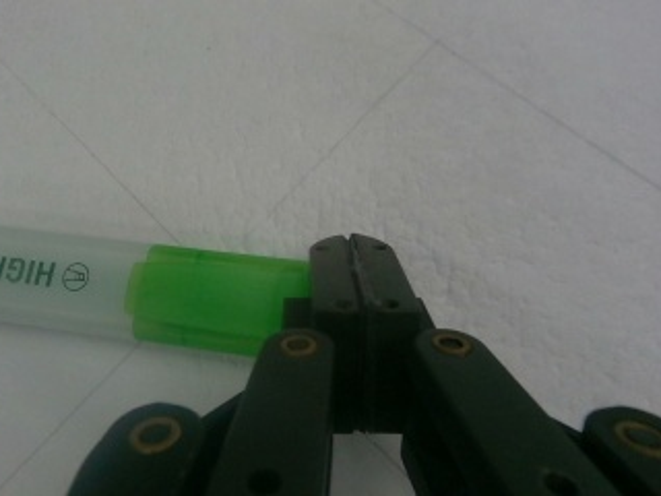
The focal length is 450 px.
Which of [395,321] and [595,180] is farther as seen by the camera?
[595,180]

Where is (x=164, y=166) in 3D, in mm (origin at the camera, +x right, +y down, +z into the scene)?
(-48, -24, 128)

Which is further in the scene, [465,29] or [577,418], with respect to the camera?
[465,29]

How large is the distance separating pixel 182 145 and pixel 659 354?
132 millimetres

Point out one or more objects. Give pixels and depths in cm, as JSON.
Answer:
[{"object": "highlighter", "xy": [91, 286], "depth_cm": 10.9}]

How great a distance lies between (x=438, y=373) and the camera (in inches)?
2.52

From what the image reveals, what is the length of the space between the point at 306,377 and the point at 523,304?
0.224 ft

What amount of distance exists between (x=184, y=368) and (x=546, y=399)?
8.7 centimetres

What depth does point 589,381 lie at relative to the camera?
10.5 centimetres

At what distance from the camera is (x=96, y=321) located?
0.11 metres

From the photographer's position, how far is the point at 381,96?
127mm

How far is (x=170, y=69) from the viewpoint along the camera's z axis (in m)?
0.14

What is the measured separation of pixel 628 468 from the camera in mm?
52

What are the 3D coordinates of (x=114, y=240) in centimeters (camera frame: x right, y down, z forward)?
(-5.9, -0.2, 12.0)

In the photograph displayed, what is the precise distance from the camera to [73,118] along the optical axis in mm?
135

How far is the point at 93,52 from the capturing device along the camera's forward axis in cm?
14.0

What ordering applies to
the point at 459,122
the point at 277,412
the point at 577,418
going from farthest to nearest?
the point at 459,122 > the point at 577,418 > the point at 277,412
